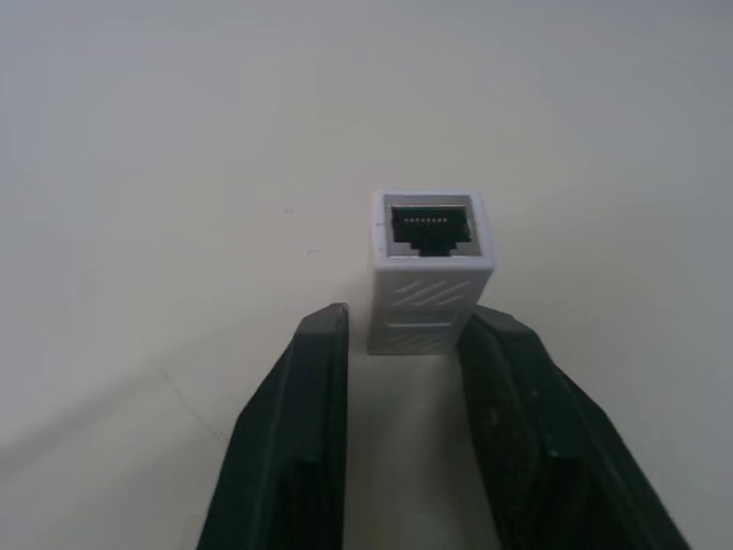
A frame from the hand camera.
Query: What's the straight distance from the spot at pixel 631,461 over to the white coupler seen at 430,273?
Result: 0.040 m
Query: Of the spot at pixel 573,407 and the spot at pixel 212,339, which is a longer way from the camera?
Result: The spot at pixel 212,339
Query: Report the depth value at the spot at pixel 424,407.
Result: 0.093 m
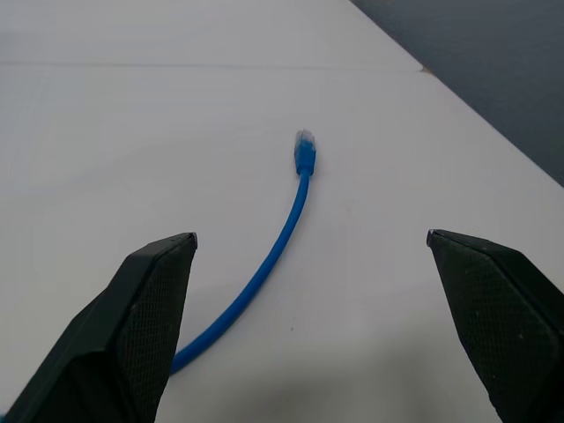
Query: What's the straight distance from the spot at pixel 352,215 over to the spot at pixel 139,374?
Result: 0.141 m
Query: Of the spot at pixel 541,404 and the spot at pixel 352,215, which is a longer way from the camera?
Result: The spot at pixel 352,215
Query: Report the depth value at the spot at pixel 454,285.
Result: 0.087 m
